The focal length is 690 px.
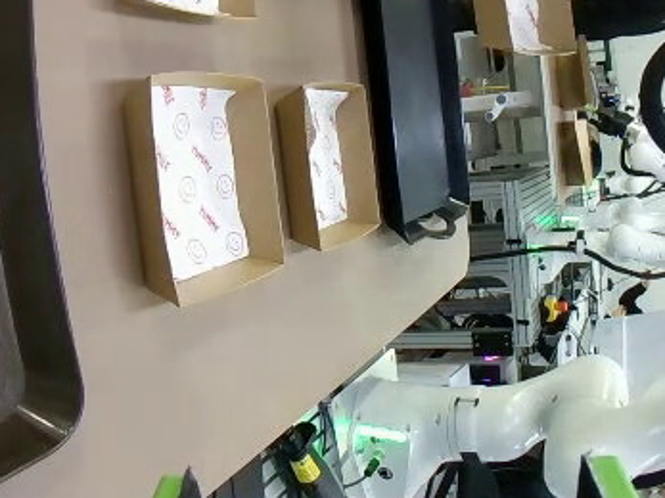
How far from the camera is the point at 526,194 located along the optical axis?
2.610m

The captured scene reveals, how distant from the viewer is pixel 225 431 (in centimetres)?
50.4

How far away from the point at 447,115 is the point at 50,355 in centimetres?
76.8

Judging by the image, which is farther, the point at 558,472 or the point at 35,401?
the point at 558,472

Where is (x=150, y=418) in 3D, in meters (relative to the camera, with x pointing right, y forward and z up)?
(-0.119, 0.432, -0.109)

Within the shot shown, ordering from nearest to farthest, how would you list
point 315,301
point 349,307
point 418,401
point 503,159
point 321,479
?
point 315,301 < point 349,307 < point 321,479 < point 418,401 < point 503,159

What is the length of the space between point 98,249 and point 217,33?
21.3 centimetres

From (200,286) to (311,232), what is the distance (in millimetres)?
155

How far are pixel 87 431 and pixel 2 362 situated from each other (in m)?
0.074

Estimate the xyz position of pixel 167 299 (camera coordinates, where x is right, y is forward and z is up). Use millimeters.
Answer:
(-112, 460, -34)

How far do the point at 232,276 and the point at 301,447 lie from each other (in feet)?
1.288

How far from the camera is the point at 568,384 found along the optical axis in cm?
94.2

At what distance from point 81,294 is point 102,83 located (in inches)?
5.07

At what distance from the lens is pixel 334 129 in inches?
27.77

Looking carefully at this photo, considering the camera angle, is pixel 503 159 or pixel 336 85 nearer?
pixel 336 85

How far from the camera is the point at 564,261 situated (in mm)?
2822

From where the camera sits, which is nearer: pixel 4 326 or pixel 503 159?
pixel 4 326

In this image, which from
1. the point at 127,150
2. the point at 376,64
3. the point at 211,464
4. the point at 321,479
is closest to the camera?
the point at 127,150

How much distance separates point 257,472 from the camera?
783 mm

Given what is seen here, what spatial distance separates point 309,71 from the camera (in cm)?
66.0

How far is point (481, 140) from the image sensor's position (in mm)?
2833

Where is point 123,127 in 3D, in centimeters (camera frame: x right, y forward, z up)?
(-13.4, 42.6, 7.7)

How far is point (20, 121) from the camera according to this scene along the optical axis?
0.325m
